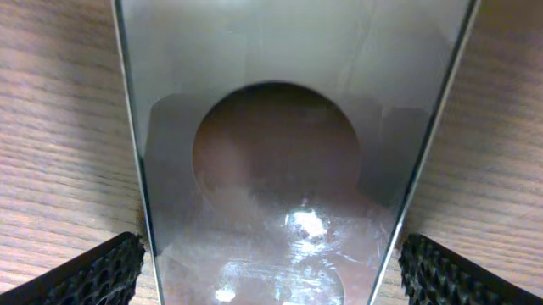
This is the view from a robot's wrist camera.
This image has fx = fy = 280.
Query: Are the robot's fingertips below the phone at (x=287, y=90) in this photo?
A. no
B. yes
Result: B
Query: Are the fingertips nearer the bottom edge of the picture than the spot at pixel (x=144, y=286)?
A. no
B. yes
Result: A
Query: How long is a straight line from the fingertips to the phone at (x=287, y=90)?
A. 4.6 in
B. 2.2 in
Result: B
